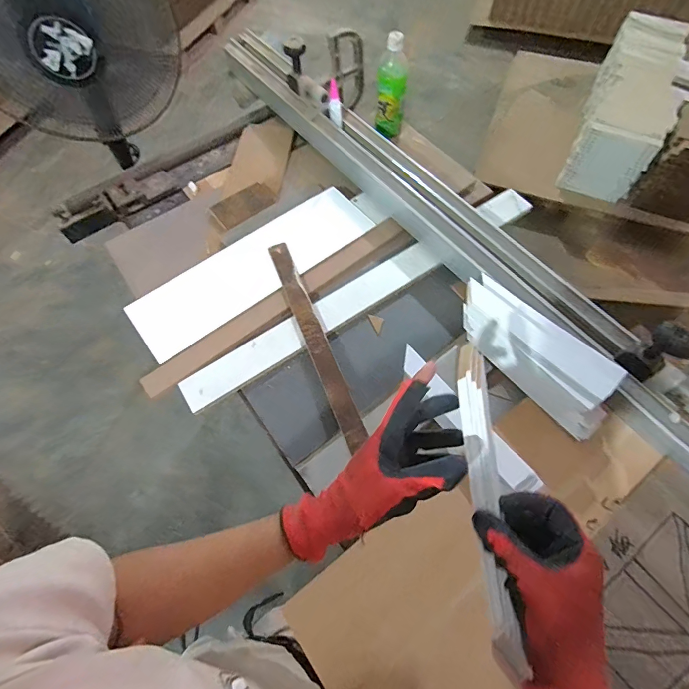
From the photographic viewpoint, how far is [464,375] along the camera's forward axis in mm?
377

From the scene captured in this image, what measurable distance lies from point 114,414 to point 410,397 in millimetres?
1586

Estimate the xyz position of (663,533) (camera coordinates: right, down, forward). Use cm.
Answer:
(42.0, 24.9, 52.6)

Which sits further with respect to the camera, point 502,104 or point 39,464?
point 502,104

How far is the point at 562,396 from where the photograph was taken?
1.843 ft

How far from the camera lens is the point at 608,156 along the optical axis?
62.51 inches

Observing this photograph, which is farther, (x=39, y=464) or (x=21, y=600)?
(x=39, y=464)

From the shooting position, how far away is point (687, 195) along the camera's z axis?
62.28 inches

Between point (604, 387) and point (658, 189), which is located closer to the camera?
point (604, 387)

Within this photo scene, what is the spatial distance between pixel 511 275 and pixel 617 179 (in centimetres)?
135.6

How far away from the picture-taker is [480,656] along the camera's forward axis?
1.544 ft

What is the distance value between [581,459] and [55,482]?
1675 mm

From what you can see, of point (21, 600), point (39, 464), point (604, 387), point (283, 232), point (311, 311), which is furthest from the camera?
point (39, 464)

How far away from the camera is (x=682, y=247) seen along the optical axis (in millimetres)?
1714

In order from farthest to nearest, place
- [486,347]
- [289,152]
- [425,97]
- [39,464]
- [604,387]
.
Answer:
[425,97] → [39,464] → [289,152] → [486,347] → [604,387]

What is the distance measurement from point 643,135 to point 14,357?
2.790 m

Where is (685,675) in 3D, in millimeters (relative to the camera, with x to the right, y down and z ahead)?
(389, 378, 456)

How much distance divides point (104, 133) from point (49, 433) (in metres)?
1.196

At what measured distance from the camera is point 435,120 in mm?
2181

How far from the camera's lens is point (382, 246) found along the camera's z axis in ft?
2.634

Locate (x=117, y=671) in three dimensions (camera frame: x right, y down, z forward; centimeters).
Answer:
(-10.5, 15.2, 18.6)

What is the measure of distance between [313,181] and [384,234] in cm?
23.2

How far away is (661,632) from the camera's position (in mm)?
479
